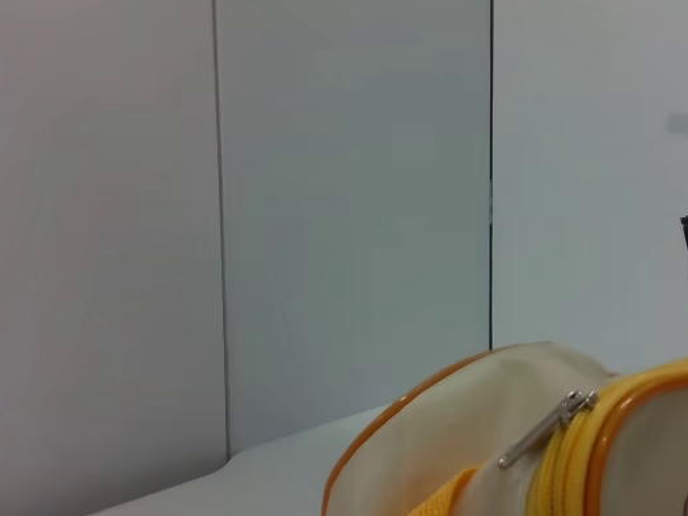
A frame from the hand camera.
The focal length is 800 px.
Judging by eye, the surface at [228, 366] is 60 centimetres from the camera.
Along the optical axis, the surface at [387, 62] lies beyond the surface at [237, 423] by 16 centimetres.
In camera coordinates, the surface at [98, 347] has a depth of 52 centimetres.
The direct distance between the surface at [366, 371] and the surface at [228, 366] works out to 17 centimetres.
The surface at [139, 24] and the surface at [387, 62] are 29 centimetres apart.
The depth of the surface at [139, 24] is 54 centimetres.
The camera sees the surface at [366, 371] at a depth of 74 centimetres.
